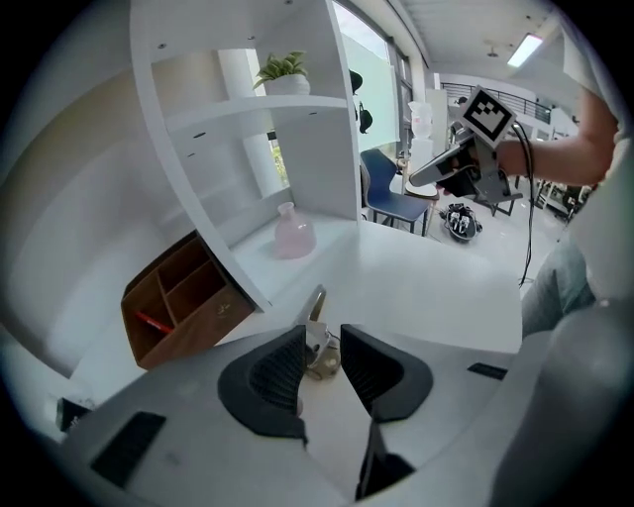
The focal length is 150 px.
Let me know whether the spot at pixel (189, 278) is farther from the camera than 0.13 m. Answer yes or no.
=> yes
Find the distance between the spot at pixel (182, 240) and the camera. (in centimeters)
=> 21.6 cm
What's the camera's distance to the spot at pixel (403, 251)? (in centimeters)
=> 25.3 cm
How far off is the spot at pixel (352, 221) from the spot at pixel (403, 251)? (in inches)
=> 5.3 in
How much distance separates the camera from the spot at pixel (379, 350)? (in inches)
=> 2.7 in
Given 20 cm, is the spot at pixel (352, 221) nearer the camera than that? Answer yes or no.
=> no
